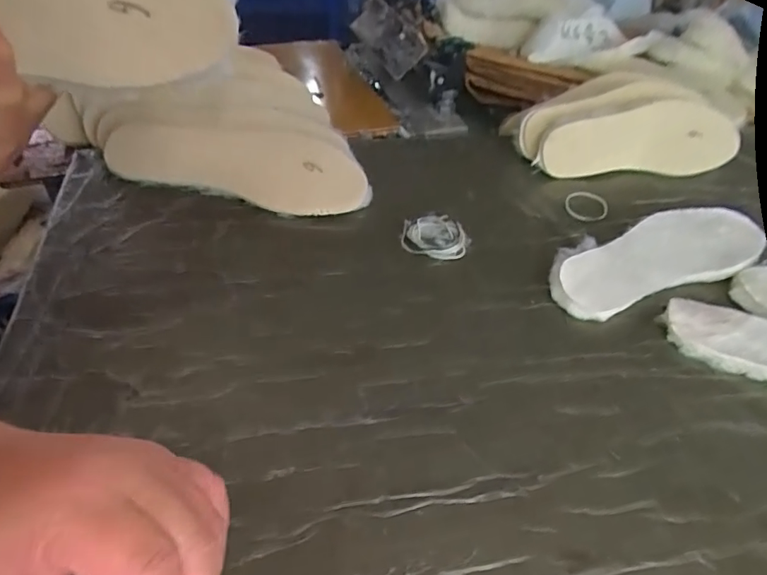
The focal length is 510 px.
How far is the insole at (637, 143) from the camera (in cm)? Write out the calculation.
Opposite edges: (540, 145), (740, 141)
Actual size ≈ 25.1 cm
Apparent size = √((740 − 540)² + (145 − 141)²) = 200 px
Distance = focal length × actual size ÷ apparent size = 510 × 25.1 ÷ 200 = 64.0 cm
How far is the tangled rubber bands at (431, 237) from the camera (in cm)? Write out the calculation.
Opposite edges: (403, 226), (469, 243)
Actual size ≈ 7.0 cm
Apparent size = √((469 − 403)² + (243 − 226)²) = 68 px
Distance = focal length × actual size ÷ apparent size = 510 × 7.0 ÷ 68 = 52.5 cm
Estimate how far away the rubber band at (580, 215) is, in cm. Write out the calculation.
Opposite edges: (564, 206), (608, 206)
Actual size ≈ 5.0 cm
Apparent size = 608 − 564 = 44 px
Distance = focal length × actual size ÷ apparent size = 510 × 5.0 ÷ 44 = 58.0 cm
